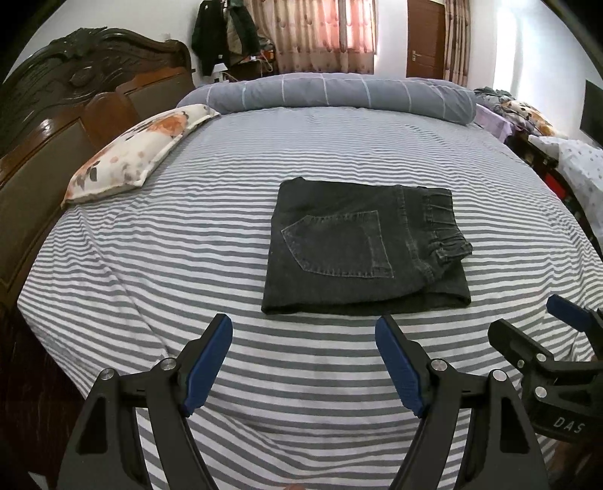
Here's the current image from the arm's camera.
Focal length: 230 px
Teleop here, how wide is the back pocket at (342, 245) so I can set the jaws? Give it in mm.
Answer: 127 mm
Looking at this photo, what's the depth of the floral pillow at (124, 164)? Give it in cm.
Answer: 42.1 cm
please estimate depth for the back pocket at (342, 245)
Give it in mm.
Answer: 302 mm
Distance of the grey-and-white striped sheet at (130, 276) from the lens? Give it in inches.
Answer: 11.4 in
